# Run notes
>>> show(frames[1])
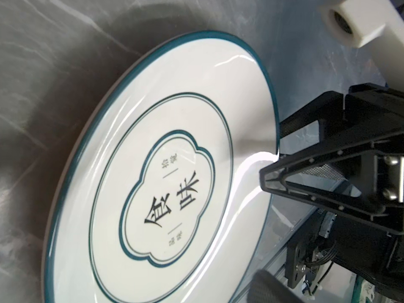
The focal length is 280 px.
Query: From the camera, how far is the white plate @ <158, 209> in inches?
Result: 7.0 inches.
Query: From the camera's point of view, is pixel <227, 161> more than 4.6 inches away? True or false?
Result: True.
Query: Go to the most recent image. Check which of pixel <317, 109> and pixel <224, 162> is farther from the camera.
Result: Pixel <317, 109>.
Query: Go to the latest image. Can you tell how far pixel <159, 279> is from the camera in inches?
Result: 7.6 inches.
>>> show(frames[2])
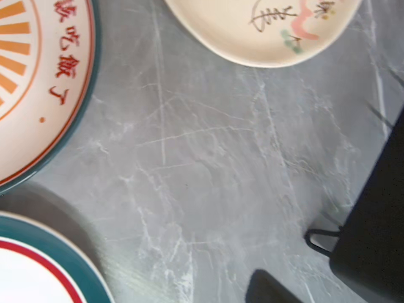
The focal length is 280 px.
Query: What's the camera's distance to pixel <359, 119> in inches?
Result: 12.3 inches.
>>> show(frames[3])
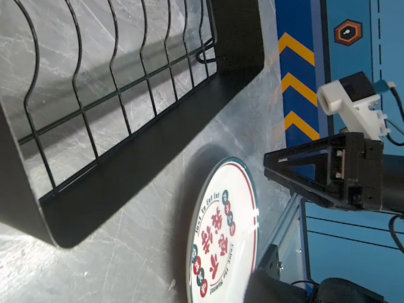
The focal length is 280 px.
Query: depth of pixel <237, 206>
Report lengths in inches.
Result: 17.9 inches.
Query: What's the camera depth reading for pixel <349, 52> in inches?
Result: 26.3 inches.
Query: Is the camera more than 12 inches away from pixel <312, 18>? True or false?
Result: True.
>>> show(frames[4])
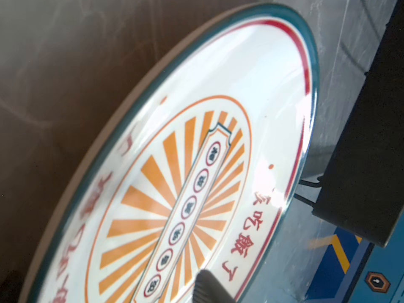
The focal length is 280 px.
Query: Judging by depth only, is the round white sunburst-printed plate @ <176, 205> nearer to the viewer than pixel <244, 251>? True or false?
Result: True.
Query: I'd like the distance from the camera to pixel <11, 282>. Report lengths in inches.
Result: 3.0 inches.
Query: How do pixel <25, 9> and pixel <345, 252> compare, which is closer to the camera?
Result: Pixel <25, 9>.
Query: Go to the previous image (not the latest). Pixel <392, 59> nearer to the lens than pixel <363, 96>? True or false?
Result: False.
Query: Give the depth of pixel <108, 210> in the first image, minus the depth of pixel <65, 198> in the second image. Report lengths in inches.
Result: -1.6 inches.
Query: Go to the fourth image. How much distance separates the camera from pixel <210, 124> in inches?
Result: 5.1 inches.
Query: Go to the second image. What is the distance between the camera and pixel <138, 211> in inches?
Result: 8.4 inches.
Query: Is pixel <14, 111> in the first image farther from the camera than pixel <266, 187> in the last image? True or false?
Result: False.
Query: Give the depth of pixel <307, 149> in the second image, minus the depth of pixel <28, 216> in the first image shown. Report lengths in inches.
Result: 6.7 inches.
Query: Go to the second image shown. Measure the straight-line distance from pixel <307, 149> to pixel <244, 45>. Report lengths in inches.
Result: 4.2 inches.
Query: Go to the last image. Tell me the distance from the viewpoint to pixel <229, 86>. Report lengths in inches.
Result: 4.9 inches.
